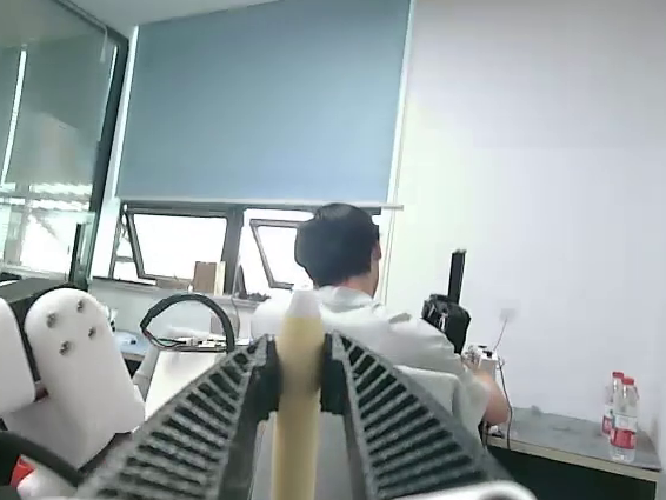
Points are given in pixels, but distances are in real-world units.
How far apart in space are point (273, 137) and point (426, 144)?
2.339ft

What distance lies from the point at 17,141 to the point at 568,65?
247.1 centimetres

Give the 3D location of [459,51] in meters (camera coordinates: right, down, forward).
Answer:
(0.478, -0.752, 2.032)

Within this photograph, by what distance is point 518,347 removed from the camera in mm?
1783

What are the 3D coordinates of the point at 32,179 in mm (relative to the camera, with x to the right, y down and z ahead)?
(-1488, -349, 2664)

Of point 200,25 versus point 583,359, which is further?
point 200,25

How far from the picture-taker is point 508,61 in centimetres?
193.8

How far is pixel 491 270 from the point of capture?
1.862 m

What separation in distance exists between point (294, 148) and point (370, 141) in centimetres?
35.6

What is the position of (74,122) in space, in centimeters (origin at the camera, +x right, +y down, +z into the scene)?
(-133.6, -65.8, 278.6)

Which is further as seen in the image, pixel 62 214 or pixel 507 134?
pixel 62 214

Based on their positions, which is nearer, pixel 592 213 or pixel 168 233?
pixel 592 213

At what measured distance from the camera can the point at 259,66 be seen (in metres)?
2.468

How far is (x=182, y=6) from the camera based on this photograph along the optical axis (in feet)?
8.819

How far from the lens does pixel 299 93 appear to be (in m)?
2.343

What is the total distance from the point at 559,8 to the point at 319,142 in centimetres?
101.0

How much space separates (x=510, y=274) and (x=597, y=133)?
54.0 centimetres

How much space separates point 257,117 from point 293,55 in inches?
12.32

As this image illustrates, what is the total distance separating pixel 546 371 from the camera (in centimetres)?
172.9

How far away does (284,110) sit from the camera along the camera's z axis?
2.370m

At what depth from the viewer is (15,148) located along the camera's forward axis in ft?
8.575
